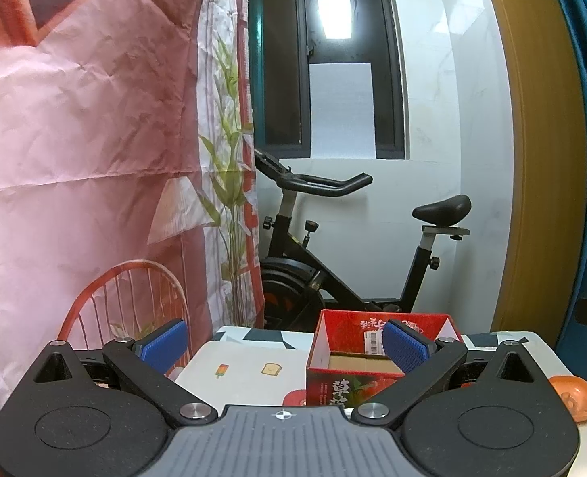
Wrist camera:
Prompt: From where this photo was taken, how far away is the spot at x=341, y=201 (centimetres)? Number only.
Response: 143.5

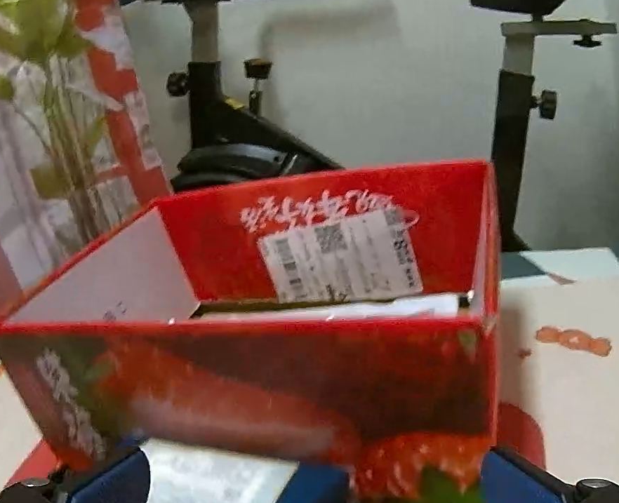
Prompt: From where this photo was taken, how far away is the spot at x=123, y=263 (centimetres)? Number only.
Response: 43.2

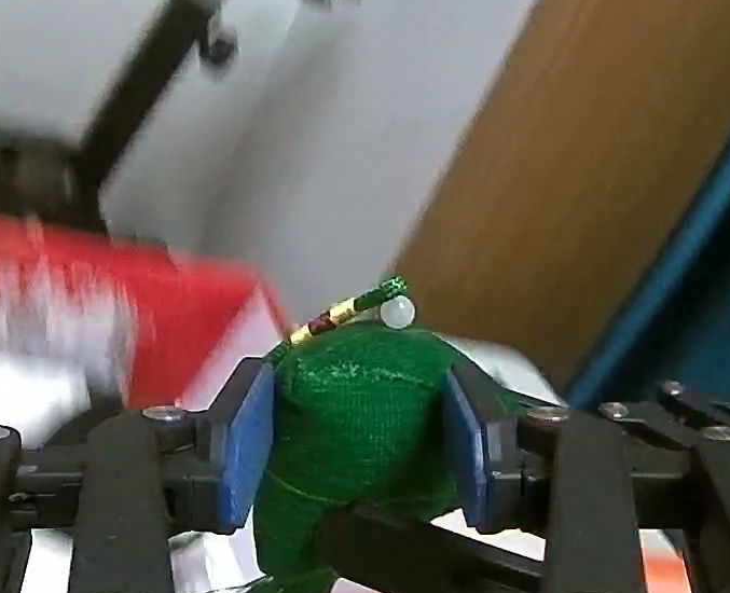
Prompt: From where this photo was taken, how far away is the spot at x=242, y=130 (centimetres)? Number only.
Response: 134.5

